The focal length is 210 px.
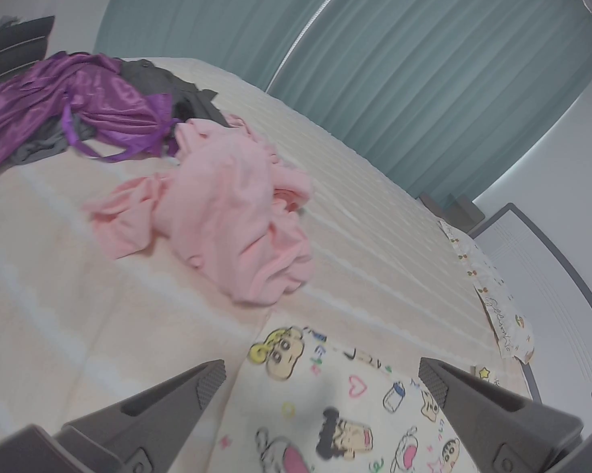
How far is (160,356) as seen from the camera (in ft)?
0.381

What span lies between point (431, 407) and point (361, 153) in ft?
4.575

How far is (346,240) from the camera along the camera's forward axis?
342mm

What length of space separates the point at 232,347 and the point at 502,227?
1556 millimetres

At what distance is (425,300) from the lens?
350mm

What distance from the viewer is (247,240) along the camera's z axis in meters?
0.153

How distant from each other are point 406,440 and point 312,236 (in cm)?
28.0

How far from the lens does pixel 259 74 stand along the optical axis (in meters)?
1.096

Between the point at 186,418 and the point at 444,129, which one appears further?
the point at 444,129

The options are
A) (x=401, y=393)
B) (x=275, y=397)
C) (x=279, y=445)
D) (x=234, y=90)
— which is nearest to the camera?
(x=279, y=445)

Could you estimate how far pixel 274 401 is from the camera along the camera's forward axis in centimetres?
12.5

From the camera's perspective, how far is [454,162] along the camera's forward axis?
1.205 m

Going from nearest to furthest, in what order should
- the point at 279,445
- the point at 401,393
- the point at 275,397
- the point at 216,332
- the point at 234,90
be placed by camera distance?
the point at 279,445
the point at 275,397
the point at 216,332
the point at 401,393
the point at 234,90

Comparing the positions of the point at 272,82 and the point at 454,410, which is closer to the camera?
the point at 454,410

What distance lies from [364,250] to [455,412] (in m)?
0.314

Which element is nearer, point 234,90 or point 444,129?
point 234,90

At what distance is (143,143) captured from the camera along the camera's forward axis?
0.226 m

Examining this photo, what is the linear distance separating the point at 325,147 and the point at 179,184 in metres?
0.659

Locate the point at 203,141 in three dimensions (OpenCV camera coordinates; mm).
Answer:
(-89, -91, 187)

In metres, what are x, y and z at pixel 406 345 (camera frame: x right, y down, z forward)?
(0.150, 0.148, 0.237)

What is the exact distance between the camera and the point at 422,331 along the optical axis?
0.276m

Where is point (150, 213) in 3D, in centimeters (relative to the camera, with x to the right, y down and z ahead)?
(-11.8, -2.0, 15.3)

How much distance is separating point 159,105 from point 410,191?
1.575 metres
